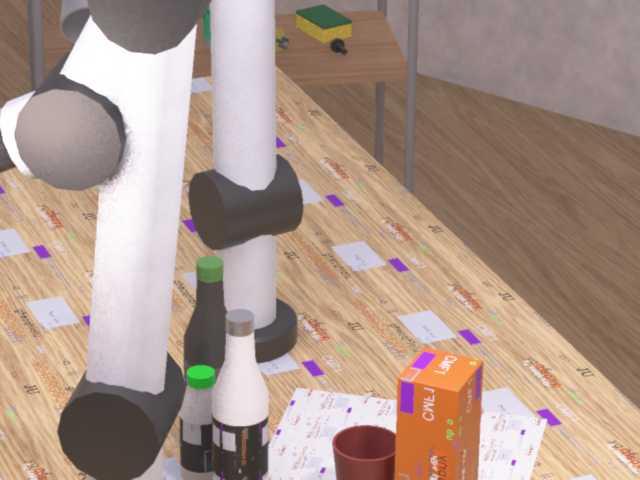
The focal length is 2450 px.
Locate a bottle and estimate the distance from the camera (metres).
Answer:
(197, 425), 2.662 metres

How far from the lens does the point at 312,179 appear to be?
11.169 feet

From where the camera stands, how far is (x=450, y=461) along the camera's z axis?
2508 mm

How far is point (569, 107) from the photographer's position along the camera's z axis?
5.221 meters

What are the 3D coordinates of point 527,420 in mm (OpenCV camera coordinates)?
(239, 208, 2825)

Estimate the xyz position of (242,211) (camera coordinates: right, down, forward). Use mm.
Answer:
(-90, -33, 2851)

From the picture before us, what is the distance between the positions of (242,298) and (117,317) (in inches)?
19.54

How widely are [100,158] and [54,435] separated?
1.785 feet

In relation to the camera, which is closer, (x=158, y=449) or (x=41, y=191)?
(x=158, y=449)

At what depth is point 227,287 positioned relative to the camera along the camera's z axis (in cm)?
292.3

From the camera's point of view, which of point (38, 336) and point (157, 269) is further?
point (38, 336)

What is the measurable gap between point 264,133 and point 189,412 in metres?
0.366

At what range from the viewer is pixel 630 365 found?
4.266 m

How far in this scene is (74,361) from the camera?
293.9 cm

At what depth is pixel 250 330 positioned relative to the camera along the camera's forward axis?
2.556m

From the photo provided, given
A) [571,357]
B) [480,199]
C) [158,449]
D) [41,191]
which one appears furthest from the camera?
[480,199]

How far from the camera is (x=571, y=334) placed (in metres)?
4.365

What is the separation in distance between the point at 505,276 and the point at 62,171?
2290mm
